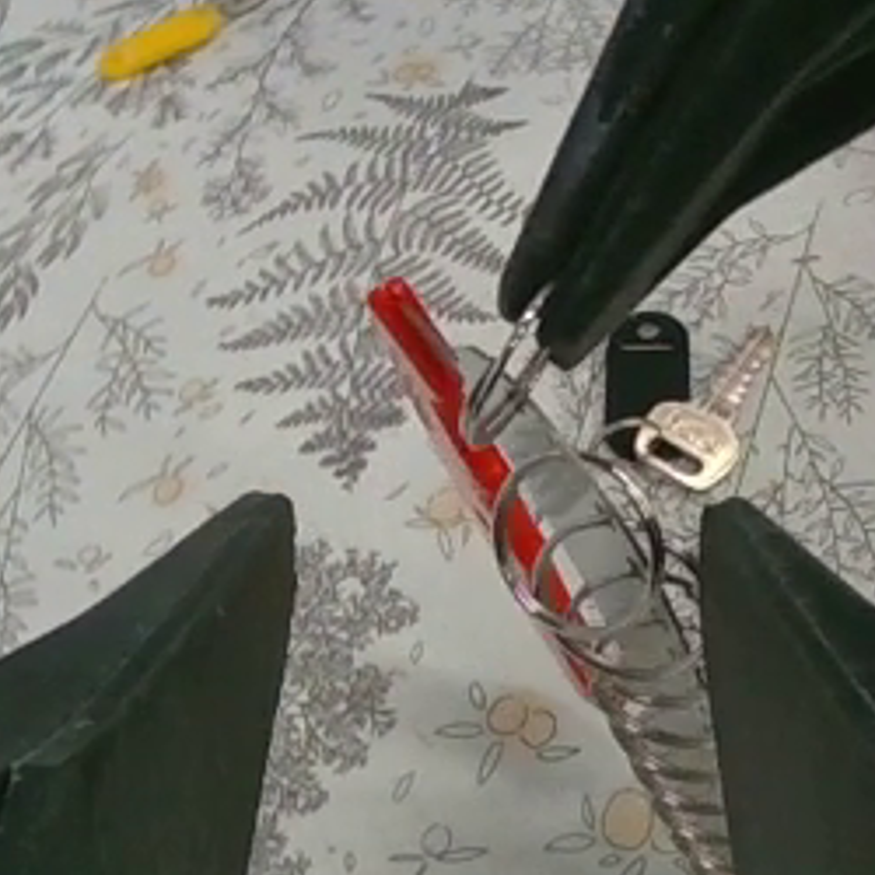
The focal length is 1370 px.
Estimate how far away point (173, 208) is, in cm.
44.0
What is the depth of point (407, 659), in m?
0.319
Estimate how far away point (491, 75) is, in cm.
45.1
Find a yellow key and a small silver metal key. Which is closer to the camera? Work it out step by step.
Yellow key: pixel (183, 33), depth ~ 49.5 cm
Small silver metal key: pixel (691, 439), depth ~ 33.8 cm
Compare the depths: 33.8 < 49.5
Closer to the camera: small silver metal key
